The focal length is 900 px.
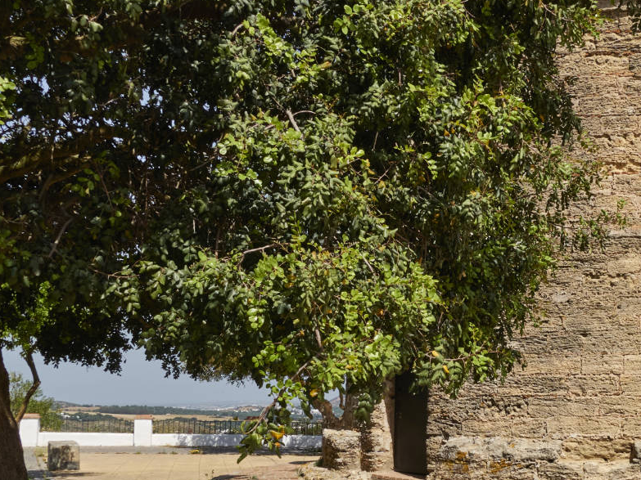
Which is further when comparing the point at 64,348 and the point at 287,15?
the point at 64,348

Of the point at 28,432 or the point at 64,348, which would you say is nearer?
the point at 64,348

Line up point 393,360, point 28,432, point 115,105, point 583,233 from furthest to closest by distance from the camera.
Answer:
point 28,432 > point 583,233 > point 115,105 > point 393,360

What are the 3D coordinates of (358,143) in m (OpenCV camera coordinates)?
(0.27, -0.64, 6.12)

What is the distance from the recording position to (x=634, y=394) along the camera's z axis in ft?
34.1

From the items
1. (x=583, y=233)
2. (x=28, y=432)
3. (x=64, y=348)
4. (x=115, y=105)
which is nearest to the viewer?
(x=115, y=105)

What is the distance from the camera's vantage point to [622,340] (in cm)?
1053

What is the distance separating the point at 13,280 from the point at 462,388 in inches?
260

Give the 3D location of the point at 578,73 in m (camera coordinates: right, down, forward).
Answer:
(3.29, -2.13, 11.29)

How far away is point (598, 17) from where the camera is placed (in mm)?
7587

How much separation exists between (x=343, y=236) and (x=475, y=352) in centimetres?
146

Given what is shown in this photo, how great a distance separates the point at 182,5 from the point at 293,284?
2.38 metres

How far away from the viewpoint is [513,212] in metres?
7.16

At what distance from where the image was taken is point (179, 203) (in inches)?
228

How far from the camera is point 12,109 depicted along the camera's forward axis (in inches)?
224

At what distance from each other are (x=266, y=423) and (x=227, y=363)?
454 millimetres

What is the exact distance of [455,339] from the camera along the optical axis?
20.8 feet

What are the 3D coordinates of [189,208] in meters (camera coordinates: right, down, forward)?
(-0.77, -0.18, 5.70)

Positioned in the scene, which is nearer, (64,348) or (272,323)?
(272,323)

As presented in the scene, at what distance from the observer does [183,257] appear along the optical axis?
560 cm

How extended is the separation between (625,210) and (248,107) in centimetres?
645

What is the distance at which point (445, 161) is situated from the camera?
576 cm

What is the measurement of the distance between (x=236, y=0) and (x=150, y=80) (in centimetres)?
85
